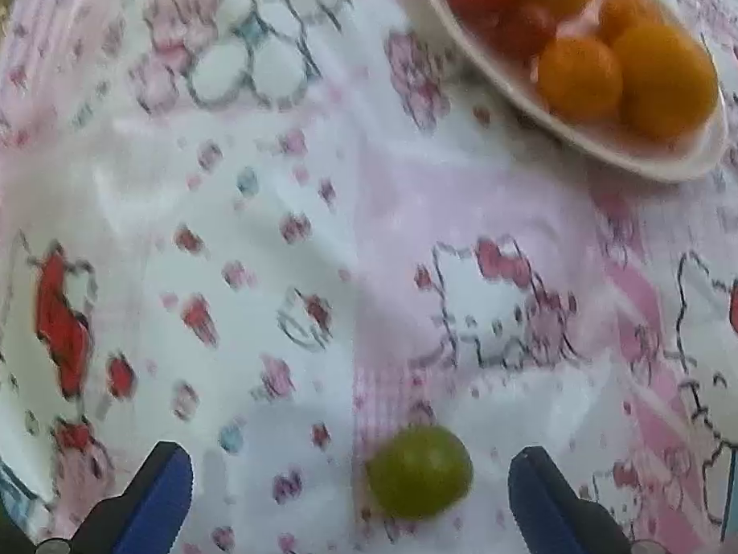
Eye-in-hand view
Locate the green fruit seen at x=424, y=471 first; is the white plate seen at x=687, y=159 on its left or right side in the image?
right

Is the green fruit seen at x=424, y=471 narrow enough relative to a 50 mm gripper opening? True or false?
True

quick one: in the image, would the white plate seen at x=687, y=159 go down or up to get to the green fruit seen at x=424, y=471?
down

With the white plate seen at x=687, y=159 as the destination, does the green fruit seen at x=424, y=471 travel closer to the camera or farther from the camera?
farther

